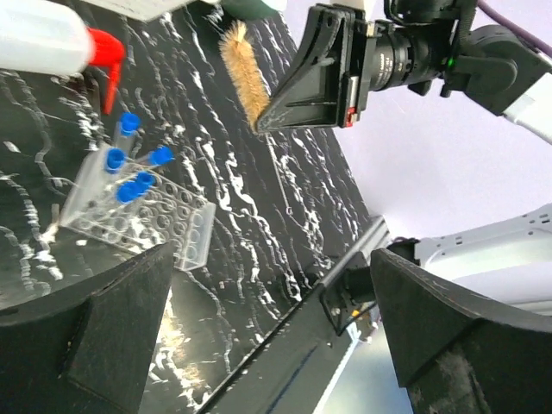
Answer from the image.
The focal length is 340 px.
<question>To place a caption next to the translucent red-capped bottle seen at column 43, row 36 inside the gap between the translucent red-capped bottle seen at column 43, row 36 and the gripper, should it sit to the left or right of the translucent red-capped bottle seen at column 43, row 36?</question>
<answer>right</answer>
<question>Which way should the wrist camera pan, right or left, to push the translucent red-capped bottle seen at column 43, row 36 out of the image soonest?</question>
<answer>right</answer>
